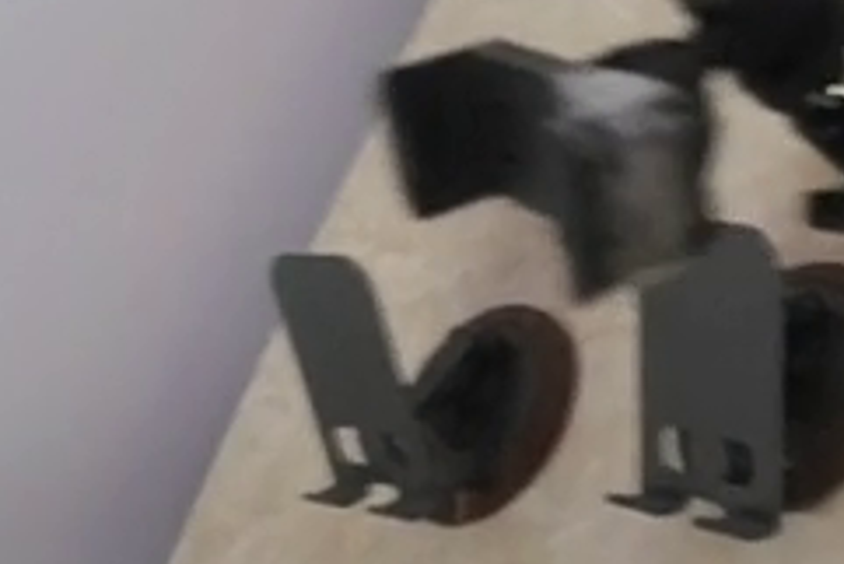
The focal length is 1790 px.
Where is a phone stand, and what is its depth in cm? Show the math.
Location: (457, 436)
Edges: (302, 374), (563, 426)
Apparent span = sqrt((563 - 302)^2 + (426 - 374)^2) = 266 px
Physical span: about 10.1 cm
Distance = focal length * physical span / apparent span = 1790 * 10.1 / 266 = 68.0 cm
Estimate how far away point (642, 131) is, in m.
0.26
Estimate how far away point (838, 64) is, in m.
0.32
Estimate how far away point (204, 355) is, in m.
0.86
